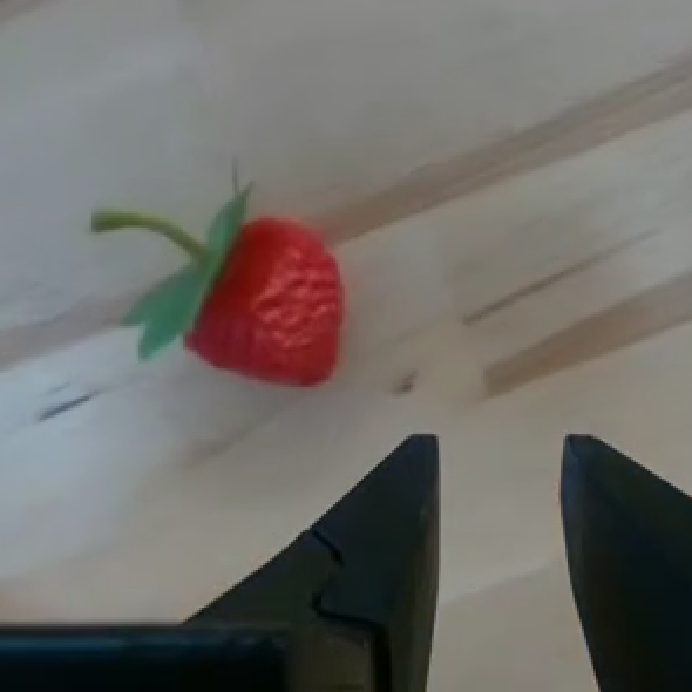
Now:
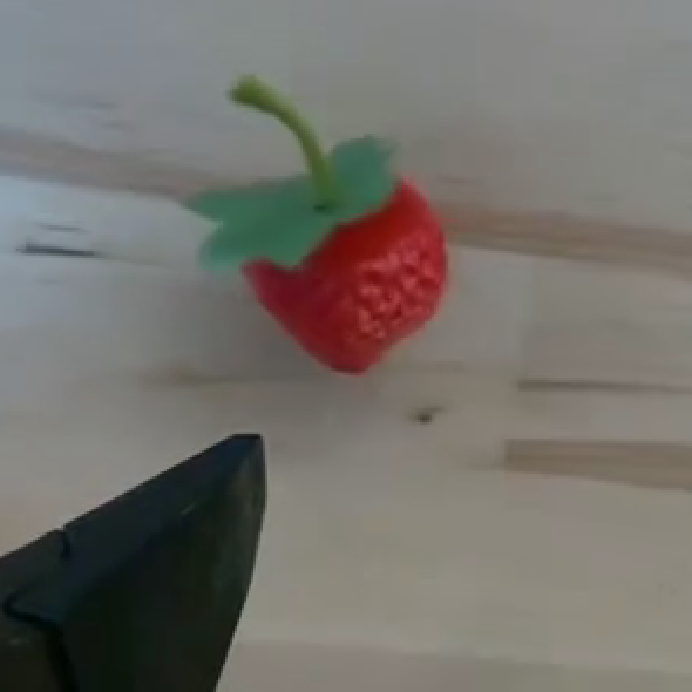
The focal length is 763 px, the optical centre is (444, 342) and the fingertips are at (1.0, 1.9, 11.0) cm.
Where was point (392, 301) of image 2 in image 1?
[296, 313]
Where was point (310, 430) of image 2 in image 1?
[321, 444]
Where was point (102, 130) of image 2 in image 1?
[41, 302]
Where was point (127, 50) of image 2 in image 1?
[24, 234]
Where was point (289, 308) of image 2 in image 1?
[231, 359]
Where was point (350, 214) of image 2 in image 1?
[214, 268]
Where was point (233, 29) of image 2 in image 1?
[88, 173]
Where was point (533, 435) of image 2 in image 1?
[501, 355]
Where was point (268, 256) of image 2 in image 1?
[184, 330]
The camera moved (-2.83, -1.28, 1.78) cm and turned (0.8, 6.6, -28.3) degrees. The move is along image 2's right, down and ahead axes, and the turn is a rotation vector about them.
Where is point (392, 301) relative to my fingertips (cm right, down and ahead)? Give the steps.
Same point in image 1: (296, 313)
Lens distortion: small
With the camera's turn undone = (296, 313) rotated by (-0.8, -6.6, 28.3) degrees = (236, 232)
Disparity in x = 236 - 392 = -156 px
Pixels from centre = 236 - 444 = -208 px
Depth = (focal length * move right - pixels from centre * move ahead) / disparity = (763 * (-2.83) - (-208) * 1.78) / (-156) = (-2159.29 - (-370.24)) / (-156) = -1789.05 / (-156) = 11.5 cm
Right of the camera = (x - centre x) * depth / focal length = (392 - 444) * 11.5 / 763 = -0.8 cm
Down from the camera = (y - centre y) * depth / focal length = (301 - 342) * 11.5 / 763 = -0.6 cm
From the fingertips = (right, down, depth) - fingertips = (-0.8, -0.6, 11.5) - (1.0, 1.9, 11.0) = (-1.8, -2.5, 0.5) cm
Between the fingers? no
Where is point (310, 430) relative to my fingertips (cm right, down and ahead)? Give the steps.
Same point in image 1: (321, 444)
Lens distortion: small
With the camera's turn undone = (321, 444) rotated by (-0.8, -6.6, 28.3) degrees = (194, 363)
Disparity in x = 194 - 310 = -116 px
Pixels from centre = 194 - 444 = -250 px
Depth = (focal length * move right - pixels from centre * move ahead) / disparity = (763 * (-2.83) - (-250) * 1.78) / (-116) = (-2159.29 - (-445)) / (-116) = -1714.29 / (-116) = 14.8 cm
Right of the camera = (x - centre x) * depth / focal length = (310 - 444) * 14.8 / 763 = -2.6 cm
Down from the camera = (y - centre y) * depth / focal length = (430 - 342) * 14.8 / 763 = 1.7 cm
From the fingertips = (right, down, depth) - fingertips = (-2.6, 1.7, 14.8) - (1.0, 1.9, 11.0) = (-3.6, -0.2, 3.8) cm
Between the fingers? no
